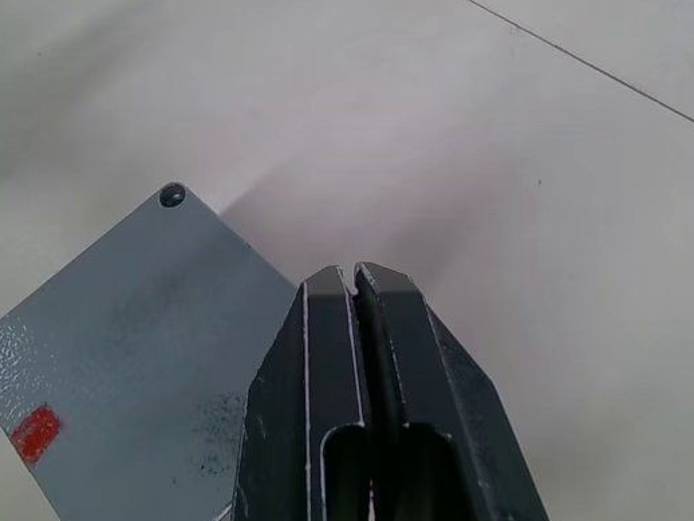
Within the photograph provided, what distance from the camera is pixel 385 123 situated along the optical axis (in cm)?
20.2

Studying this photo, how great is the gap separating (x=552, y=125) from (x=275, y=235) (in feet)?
0.356

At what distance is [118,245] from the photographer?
0.457ft

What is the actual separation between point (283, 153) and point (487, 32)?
0.324 feet

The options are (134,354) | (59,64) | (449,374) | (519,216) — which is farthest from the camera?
(59,64)

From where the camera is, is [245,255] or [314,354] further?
[245,255]

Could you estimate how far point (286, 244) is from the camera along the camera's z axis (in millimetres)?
187

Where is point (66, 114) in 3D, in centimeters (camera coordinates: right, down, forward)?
(-12.9, -6.7, 23.0)

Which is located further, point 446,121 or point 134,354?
point 446,121

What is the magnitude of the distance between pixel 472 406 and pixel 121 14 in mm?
270

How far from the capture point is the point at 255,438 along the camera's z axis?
63 millimetres

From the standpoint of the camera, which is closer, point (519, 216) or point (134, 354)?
point (134, 354)

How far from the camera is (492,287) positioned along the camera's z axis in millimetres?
169

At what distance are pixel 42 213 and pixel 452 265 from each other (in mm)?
164

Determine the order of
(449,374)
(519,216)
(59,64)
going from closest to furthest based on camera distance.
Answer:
(449,374)
(519,216)
(59,64)

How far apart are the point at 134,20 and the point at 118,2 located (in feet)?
0.066

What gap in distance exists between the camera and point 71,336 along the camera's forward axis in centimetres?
12.6

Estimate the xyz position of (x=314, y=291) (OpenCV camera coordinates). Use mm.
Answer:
(-6, 6, 100)

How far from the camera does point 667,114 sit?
0.619 feet

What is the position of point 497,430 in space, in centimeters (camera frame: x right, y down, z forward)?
(1.8, 2.0, 6.3)

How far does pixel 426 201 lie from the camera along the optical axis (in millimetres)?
185

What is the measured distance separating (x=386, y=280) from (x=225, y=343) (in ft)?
0.159

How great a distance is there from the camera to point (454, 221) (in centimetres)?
18.0
